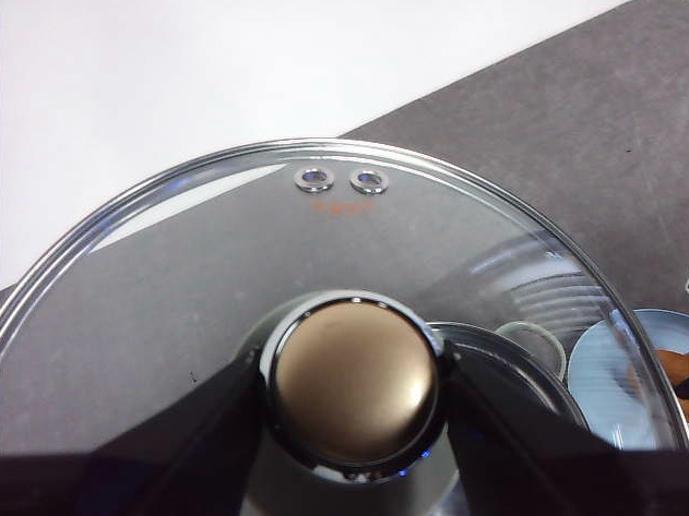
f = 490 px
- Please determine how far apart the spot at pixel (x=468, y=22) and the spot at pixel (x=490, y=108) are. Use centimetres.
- Around 14.0 cm, point to point.
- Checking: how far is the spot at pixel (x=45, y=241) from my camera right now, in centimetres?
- I'd say 73.4 cm.
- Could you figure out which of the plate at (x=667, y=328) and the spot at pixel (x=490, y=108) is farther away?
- The farther one is the spot at pixel (x=490, y=108).
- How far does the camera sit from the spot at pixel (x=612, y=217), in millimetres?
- Approximately 670 mm.
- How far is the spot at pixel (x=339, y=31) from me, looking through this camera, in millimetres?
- The spot at pixel (x=339, y=31) sits about 704 mm away.
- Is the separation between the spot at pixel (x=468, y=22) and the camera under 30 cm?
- nope
